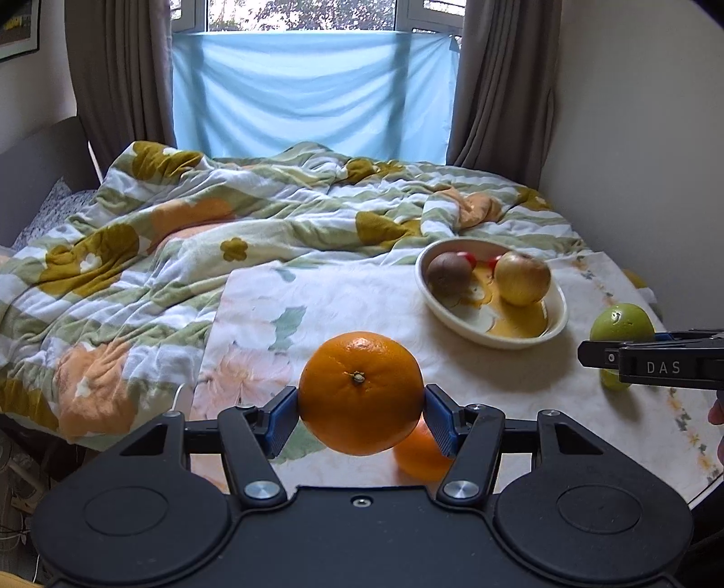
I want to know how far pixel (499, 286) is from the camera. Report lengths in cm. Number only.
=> 38.3
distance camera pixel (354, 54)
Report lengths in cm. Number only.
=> 113.8
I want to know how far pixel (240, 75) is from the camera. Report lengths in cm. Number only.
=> 113.5
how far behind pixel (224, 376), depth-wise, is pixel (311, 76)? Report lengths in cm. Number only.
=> 89.0
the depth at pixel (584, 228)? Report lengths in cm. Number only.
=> 108.1
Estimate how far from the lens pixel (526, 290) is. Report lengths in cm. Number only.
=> 35.8
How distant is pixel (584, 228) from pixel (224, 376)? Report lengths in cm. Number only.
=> 133.2
